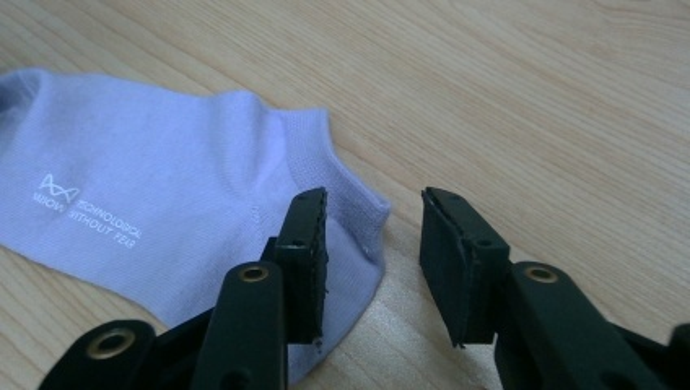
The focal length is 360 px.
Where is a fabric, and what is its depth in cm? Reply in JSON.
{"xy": [153, 174], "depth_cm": 13.2}
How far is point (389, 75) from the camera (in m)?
0.15
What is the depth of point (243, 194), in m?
0.12
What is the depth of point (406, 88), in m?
0.15
